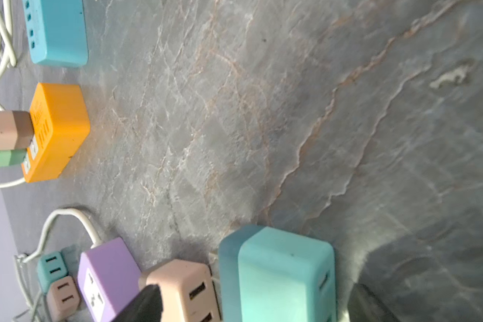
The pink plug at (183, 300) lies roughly 6.2 cm from the fingertips.
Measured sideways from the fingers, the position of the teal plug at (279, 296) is 1.1 cm right.
